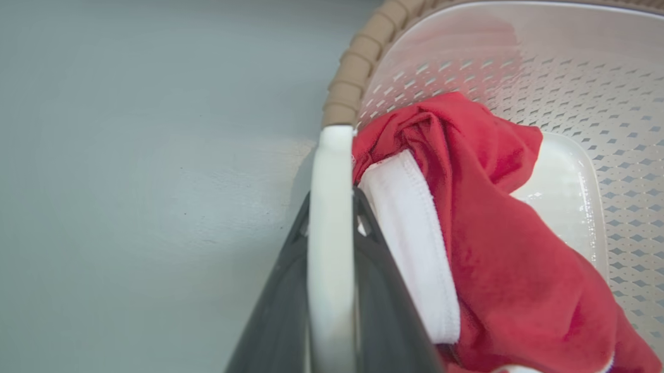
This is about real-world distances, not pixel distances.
1. Measure how far point 38,20 and point 9,55 are from each other. No need to be exact.
4 cm
2. what's the real distance point 48,66 to point 0,77
No need to be exact.
4 cm
3. Could you work out the distance between point 19,24 and point 0,62? No need to be exact.
3 cm
4. From the camera, how far is point 48,66? No need to be exact.
23 cm
5. distance camera point 38,20
No need to be exact.
23 cm
6. Find the depth of point 0,77. No need to be exact.
23 cm
7. Report the depth value at point 9,55. No need to be exact.
23 cm
8. I'd like the distance from the camera to point 0,62. No need to be exact.
23 cm
